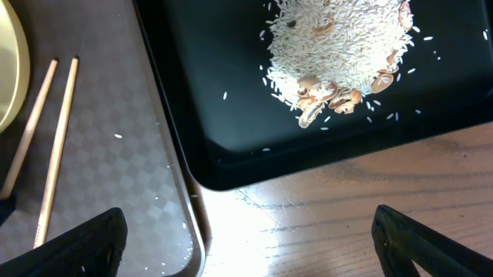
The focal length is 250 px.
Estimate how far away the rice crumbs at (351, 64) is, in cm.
20.8
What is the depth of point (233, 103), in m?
0.22
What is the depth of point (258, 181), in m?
0.20
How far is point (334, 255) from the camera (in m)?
0.24
